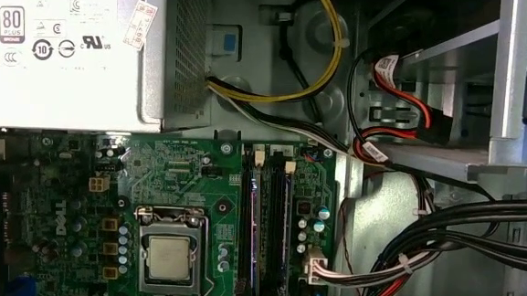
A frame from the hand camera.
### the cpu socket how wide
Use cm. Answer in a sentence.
Edge to edge, the cpu socket spans 4.5 cm.

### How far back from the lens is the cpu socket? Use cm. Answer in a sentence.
From the viewpoint of this photo, the cpu socket is 26.2 cm away.

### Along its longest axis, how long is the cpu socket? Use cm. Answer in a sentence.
The estimate for the length of the cpu socket is 6.6 cm.

